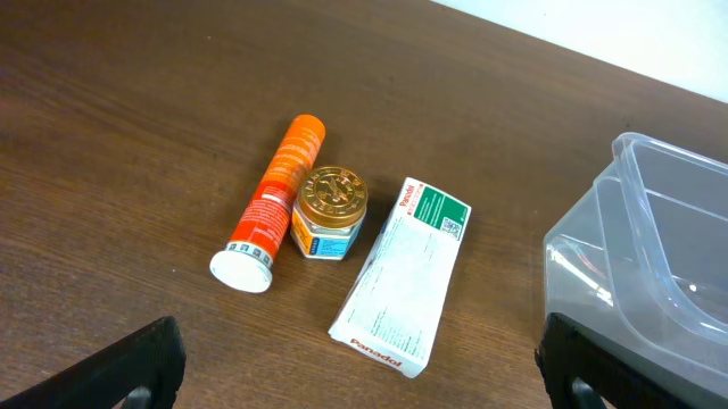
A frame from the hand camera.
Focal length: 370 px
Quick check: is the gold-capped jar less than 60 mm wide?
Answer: yes
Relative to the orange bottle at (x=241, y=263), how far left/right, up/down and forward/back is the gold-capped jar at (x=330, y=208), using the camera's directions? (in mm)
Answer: 47 mm to the right / 29 mm up / 7 mm forward
